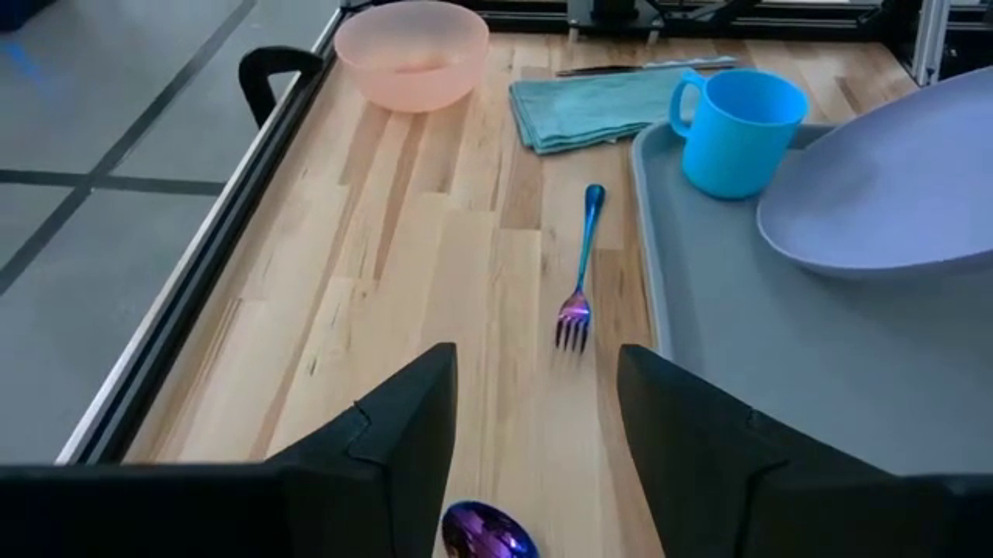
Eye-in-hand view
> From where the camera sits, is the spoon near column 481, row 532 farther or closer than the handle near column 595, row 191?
closer
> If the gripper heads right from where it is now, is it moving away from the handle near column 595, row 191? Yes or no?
No
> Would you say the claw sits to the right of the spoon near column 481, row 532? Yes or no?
Yes
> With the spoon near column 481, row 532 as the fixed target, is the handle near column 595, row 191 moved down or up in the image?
down
